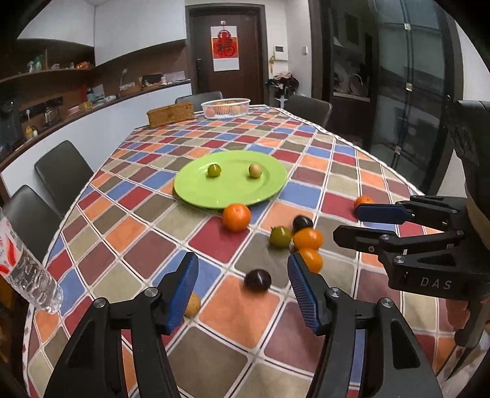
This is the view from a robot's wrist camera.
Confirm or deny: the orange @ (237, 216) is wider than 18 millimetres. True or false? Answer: true
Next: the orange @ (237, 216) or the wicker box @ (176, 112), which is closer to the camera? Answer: the orange
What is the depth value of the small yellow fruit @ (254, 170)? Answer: 368 millimetres
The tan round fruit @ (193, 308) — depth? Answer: 168 millimetres
